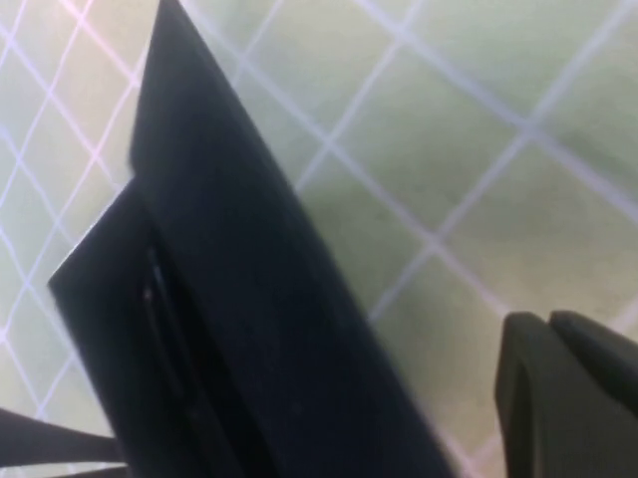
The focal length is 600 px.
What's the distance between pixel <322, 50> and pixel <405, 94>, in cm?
3.5

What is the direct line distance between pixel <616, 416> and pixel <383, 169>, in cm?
11.1

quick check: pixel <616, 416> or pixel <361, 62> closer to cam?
pixel <616, 416>

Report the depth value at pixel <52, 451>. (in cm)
19.1

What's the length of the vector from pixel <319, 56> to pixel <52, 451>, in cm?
15.2

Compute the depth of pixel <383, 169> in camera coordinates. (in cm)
18.1

